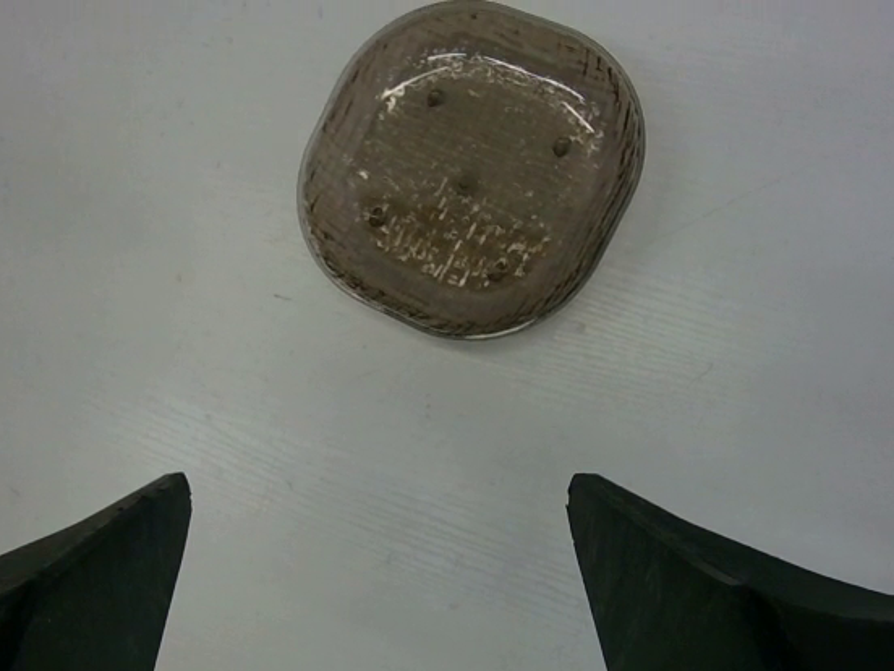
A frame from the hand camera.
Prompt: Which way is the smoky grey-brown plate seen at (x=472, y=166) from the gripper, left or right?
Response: Right

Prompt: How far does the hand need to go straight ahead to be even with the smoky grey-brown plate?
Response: 18.9 cm

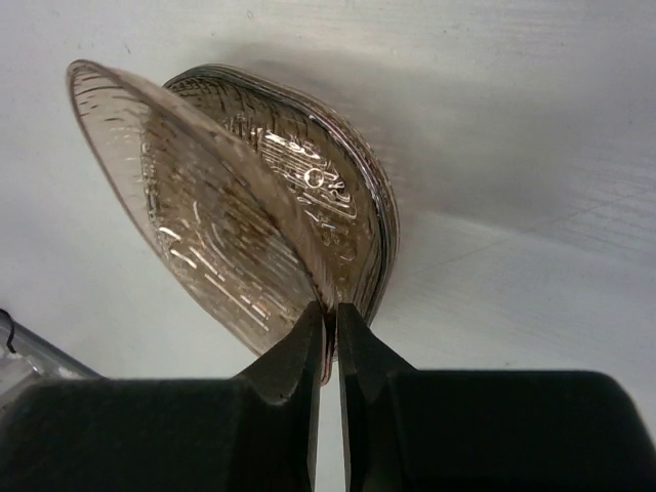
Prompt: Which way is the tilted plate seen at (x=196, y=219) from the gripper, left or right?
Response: Left

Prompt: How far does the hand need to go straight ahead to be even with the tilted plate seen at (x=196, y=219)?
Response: 4.5 cm

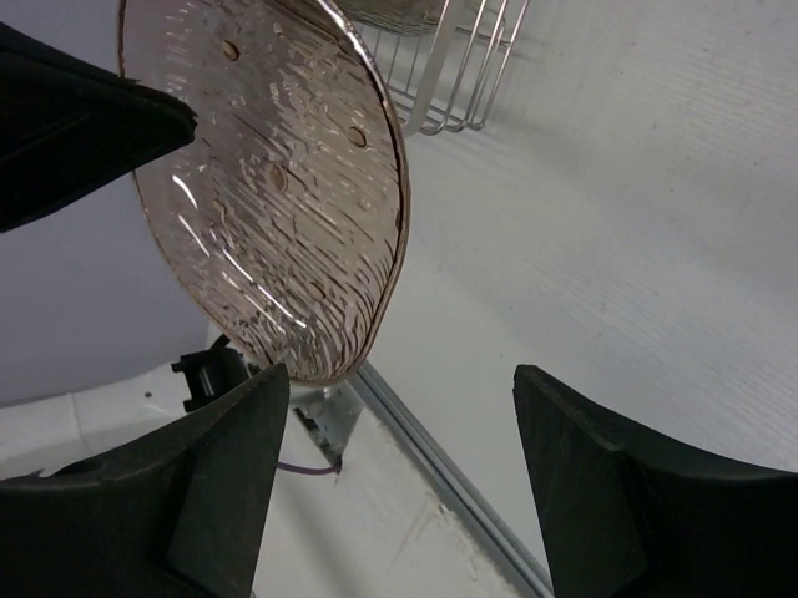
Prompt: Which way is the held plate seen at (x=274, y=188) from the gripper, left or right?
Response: Left

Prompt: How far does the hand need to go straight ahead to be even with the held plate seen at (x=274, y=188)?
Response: 7.7 cm

